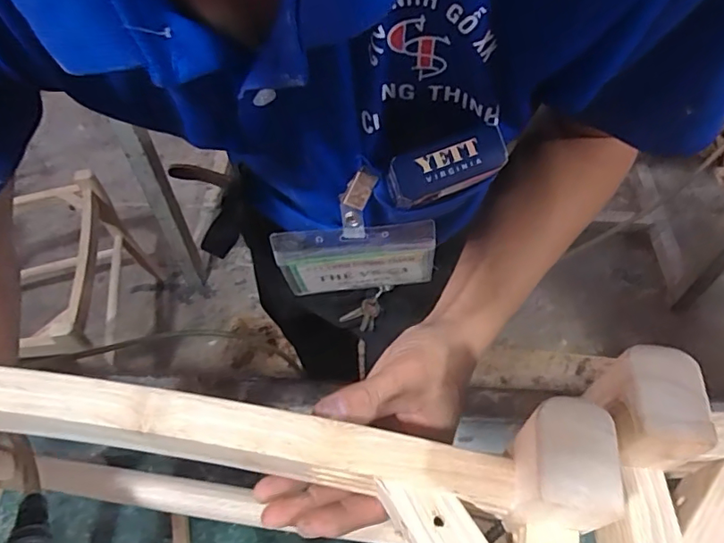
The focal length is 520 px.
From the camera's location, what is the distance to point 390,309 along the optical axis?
60.9cm

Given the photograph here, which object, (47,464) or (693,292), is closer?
(47,464)

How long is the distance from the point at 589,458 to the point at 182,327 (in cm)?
145.9

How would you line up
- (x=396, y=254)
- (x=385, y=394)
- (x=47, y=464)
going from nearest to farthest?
(x=385, y=394) < (x=396, y=254) < (x=47, y=464)

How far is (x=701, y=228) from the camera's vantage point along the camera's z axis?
5.437ft

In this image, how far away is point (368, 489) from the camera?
25.4 cm

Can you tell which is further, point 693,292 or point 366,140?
point 693,292

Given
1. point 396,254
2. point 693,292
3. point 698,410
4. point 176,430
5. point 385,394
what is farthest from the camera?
point 693,292

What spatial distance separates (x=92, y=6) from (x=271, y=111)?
90 millimetres

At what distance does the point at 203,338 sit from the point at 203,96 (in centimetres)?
128.1

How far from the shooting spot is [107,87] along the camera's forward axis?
0.890 ft

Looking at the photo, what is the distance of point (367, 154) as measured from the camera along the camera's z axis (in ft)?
0.882

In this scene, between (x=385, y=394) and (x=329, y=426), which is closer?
(x=329, y=426)

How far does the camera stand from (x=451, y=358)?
291mm

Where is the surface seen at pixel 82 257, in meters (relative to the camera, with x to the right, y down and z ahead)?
(-0.626, -0.031, 1.187)

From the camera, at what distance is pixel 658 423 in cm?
20.1

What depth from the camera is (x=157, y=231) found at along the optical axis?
69.65 inches

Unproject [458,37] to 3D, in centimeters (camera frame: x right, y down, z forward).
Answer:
(3.9, -9.5, 21.5)

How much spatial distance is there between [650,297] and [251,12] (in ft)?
5.862

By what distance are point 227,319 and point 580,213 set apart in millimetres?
1334

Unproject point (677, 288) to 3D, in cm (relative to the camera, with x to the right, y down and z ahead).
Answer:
(98.5, 5.4, 160.9)

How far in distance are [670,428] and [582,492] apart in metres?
0.048

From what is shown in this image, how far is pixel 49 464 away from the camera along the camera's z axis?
1.306ft
